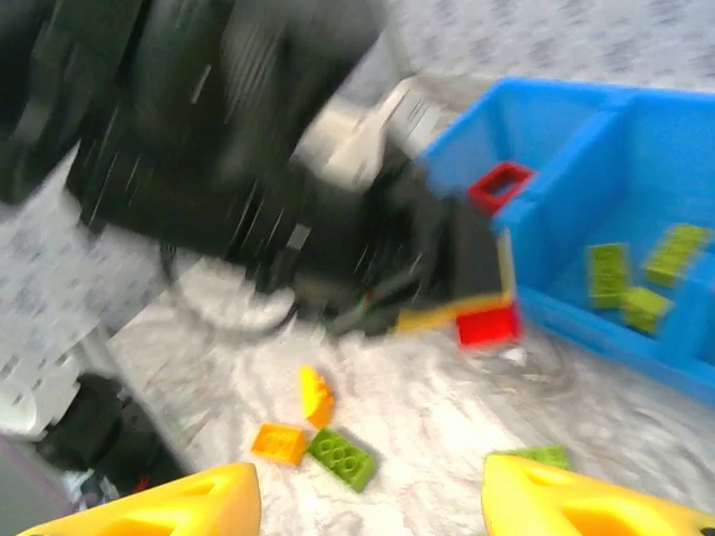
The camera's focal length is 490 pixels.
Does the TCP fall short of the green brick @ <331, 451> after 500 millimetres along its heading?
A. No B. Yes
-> A
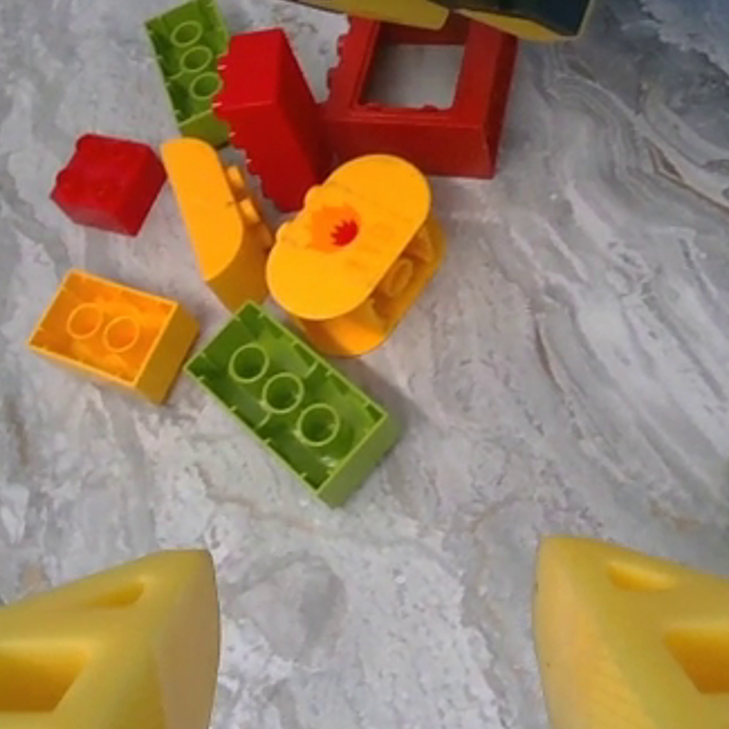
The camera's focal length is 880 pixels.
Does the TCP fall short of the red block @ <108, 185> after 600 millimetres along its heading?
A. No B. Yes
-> A
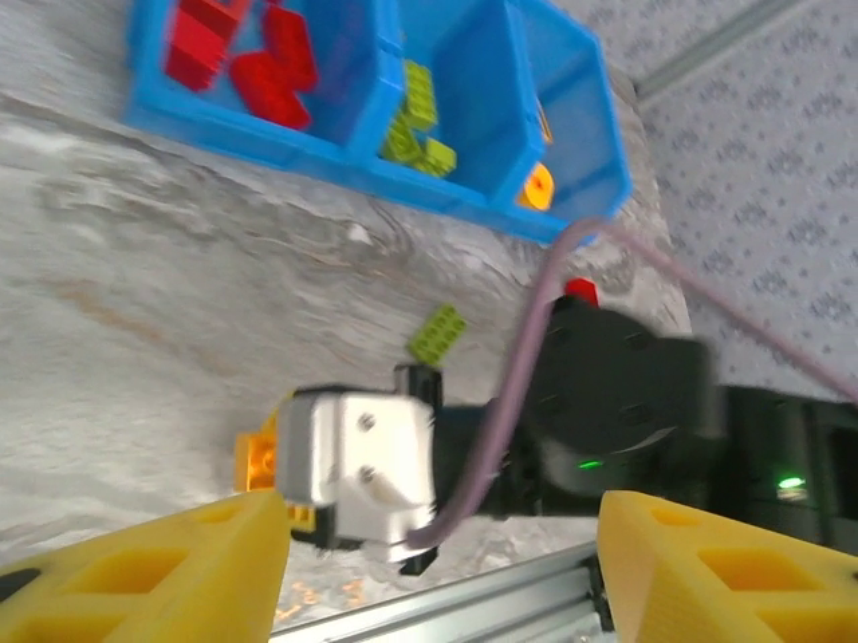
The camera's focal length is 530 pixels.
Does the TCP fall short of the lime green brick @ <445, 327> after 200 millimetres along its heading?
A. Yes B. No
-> A
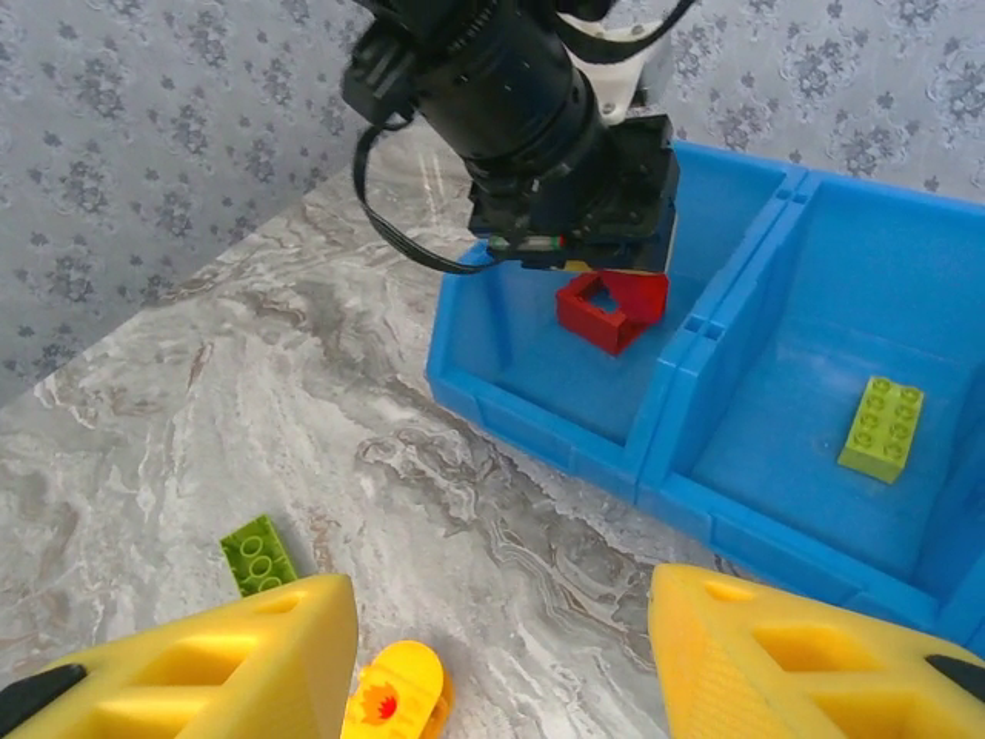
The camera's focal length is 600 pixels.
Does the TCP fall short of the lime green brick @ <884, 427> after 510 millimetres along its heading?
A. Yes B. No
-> B
